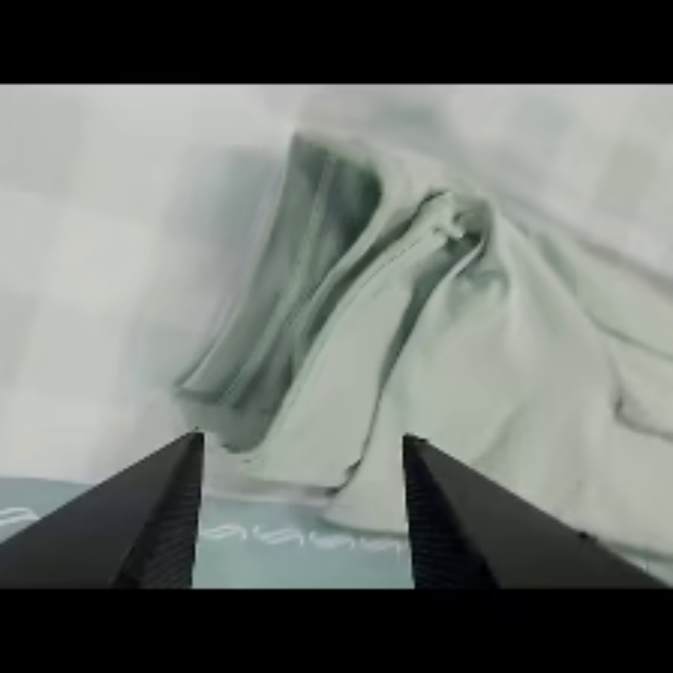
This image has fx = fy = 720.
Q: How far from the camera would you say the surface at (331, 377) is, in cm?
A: About 36.7 cm.
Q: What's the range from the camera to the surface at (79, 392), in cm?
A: 30.9 cm.
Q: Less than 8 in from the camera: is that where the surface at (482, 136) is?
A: No
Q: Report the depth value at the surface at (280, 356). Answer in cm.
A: Close to 34.4 cm.
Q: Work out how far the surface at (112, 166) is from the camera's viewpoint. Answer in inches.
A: Estimated at 11.2 in.
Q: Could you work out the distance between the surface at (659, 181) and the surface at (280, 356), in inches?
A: It comes to 10.0 in.
